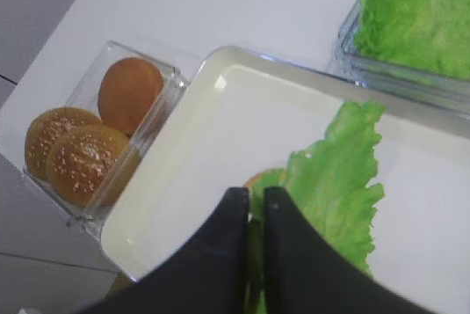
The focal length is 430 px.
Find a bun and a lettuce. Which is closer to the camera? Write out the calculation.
Bun: at (55, 122), depth ≈ 49.3 cm
Lettuce: at (434, 16), depth ≈ 35.0 cm
Compare the depths: 35.0 < 49.3
Closer: lettuce
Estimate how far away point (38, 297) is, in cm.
139.3
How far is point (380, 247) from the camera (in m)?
0.332
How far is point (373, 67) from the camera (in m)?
0.335
